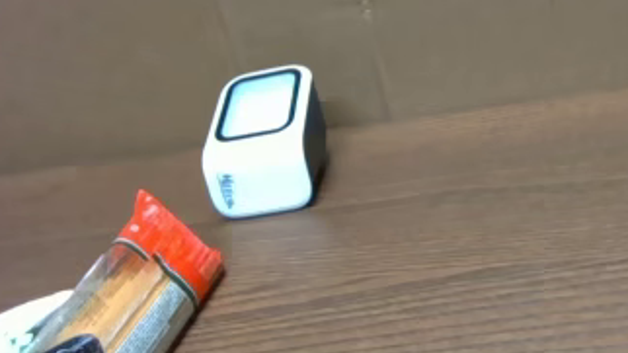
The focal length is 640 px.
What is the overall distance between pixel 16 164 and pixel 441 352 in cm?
69.1

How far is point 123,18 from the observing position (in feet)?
2.323

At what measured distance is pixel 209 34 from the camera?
684mm

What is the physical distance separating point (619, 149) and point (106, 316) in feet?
1.257

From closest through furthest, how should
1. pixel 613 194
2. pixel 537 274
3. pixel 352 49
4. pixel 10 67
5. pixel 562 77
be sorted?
1. pixel 537 274
2. pixel 613 194
3. pixel 562 77
4. pixel 352 49
5. pixel 10 67

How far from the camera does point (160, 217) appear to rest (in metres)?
0.466

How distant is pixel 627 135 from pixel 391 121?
242 millimetres

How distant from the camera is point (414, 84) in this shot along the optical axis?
63.5 cm

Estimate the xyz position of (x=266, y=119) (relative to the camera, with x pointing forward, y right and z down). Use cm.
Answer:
(55.3, -3.9, -4.9)

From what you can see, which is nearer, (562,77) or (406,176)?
(406,176)

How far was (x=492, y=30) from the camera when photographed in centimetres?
58.2

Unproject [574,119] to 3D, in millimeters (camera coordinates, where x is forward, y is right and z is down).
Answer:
(537, 233, -50)

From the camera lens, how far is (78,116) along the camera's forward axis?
795 mm

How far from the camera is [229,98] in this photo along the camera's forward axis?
0.593 m

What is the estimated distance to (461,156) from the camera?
541 millimetres

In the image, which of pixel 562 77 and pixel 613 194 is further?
pixel 562 77

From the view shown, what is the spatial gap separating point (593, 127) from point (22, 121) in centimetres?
66.9

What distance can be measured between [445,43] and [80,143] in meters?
0.466

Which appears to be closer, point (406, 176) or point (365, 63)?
point (406, 176)

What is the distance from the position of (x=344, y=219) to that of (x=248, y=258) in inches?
3.09

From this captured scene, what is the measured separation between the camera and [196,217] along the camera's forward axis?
0.590m

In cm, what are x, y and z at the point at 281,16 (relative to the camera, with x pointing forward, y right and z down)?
(64.6, -3.1, -16.3)

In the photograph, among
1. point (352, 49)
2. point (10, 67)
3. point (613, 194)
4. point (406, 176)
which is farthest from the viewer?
point (10, 67)
